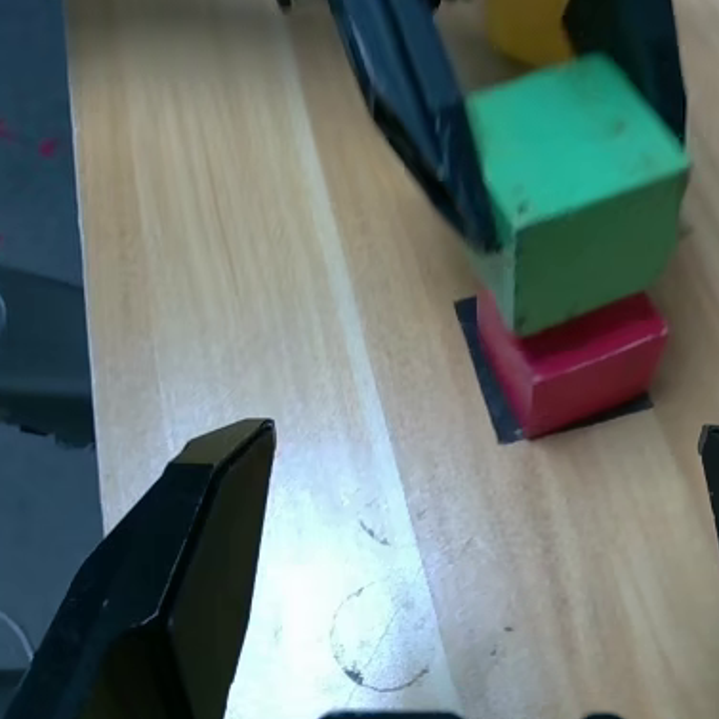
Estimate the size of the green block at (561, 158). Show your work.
Real span ~ 5.6 cm
Edge pixels: (532, 75), (612, 300)
Span in pixels = sqrt((612 - 532)**2 + (300 - 75)**2) = 239 px
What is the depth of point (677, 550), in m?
0.213
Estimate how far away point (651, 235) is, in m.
0.171
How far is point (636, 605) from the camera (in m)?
0.207
